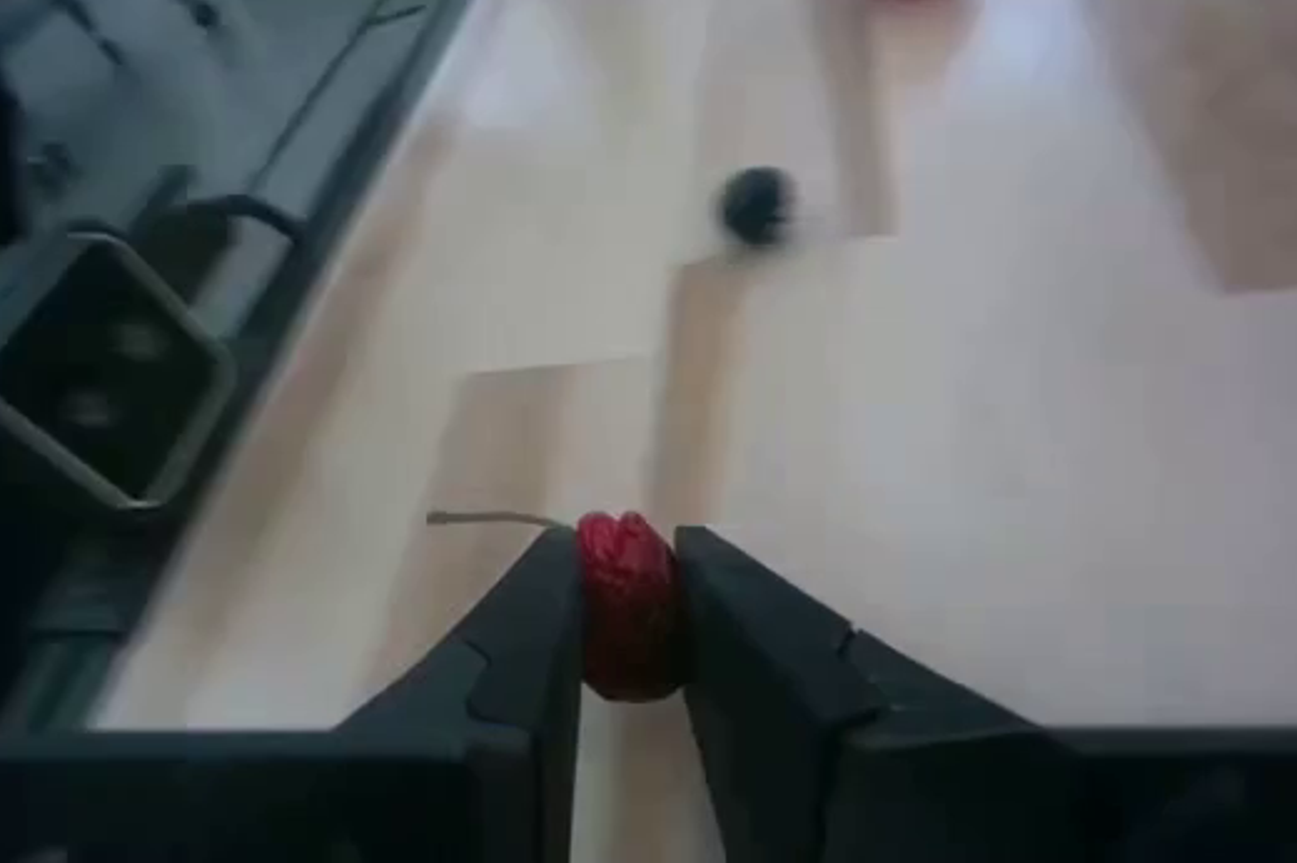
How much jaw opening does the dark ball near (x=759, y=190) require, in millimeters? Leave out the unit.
14
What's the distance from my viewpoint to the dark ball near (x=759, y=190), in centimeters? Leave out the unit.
15.7
